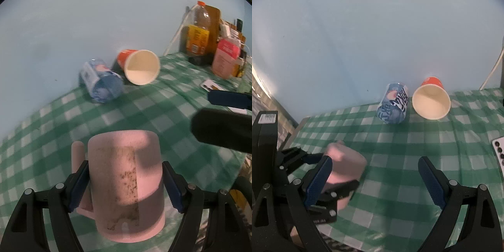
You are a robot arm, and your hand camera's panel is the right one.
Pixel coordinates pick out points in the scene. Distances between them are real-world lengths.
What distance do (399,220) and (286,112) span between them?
760mm

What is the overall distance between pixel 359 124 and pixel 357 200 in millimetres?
210

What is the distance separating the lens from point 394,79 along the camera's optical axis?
329mm

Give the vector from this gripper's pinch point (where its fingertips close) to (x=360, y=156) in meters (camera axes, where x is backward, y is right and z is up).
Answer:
(-0.042, -0.024, -0.010)

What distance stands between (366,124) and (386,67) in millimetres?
173

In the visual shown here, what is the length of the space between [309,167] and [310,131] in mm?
180

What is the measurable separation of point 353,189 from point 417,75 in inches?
12.37

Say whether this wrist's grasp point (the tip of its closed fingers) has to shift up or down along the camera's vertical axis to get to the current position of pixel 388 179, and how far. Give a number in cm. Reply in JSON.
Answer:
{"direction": "down", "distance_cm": 6.2}

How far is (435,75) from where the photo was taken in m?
0.287

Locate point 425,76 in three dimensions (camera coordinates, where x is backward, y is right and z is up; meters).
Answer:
(-0.299, 0.135, 0.140)

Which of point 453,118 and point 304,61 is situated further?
point 304,61

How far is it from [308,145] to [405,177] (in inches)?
13.40

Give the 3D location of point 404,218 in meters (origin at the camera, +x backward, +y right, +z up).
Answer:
(-0.142, 0.042, -0.146)

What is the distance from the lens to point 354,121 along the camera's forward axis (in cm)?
36.2

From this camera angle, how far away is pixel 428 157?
20.4cm

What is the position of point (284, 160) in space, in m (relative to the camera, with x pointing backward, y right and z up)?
(-0.140, -0.149, -0.054)

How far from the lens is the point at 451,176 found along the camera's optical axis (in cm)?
16.1

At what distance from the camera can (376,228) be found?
0.464 ft

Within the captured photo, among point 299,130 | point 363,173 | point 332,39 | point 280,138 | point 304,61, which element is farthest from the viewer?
point 280,138

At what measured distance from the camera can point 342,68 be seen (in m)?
0.329

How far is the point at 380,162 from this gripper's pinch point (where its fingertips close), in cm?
11.2

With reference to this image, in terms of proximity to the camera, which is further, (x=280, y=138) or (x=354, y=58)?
(x=280, y=138)

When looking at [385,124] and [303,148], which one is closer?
[385,124]

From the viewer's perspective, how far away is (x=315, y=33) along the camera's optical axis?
241 mm

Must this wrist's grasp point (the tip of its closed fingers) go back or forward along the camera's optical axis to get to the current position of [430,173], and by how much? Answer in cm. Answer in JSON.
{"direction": "back", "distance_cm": 4.5}

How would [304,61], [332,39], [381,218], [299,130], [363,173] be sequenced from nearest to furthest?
[381,218] < [363,173] < [332,39] < [304,61] < [299,130]

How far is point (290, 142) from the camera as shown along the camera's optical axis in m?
0.428
